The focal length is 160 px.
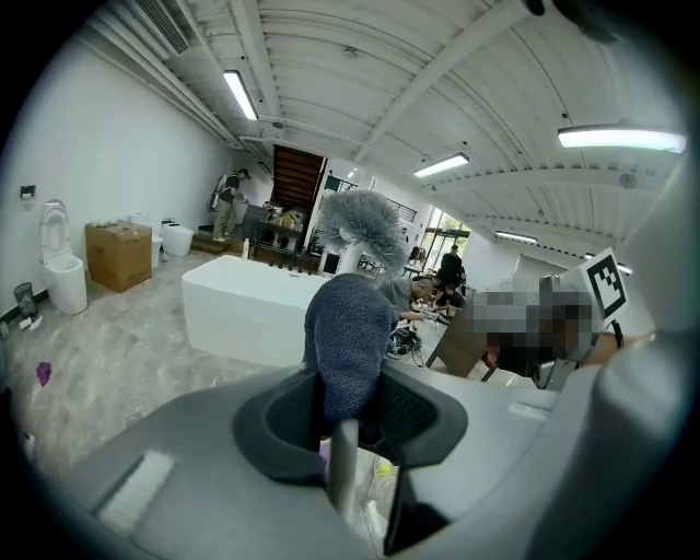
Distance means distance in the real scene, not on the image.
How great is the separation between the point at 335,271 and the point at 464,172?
3233 mm

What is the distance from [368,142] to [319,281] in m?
2.54

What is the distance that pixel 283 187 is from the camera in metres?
3.88

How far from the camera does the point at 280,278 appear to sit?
1.35 metres

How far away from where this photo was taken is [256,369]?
102.3 centimetres

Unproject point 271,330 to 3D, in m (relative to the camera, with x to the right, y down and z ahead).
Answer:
(-0.524, 0.348, 1.017)

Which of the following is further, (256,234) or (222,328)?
(256,234)

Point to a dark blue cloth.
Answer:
(351, 339)

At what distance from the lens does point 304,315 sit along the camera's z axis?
1.03 metres

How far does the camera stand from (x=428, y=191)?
3577 mm

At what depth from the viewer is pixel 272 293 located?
1050mm

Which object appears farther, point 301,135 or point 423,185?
point 423,185

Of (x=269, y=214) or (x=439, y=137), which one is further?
(x=269, y=214)

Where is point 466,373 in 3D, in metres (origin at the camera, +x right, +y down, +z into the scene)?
(1.082, 0.881, 1.222)

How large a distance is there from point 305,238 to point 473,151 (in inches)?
142.18

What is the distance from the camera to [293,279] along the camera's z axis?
141.1 centimetres

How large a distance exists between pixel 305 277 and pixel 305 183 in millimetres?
3410

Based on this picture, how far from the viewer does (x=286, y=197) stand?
4.13m
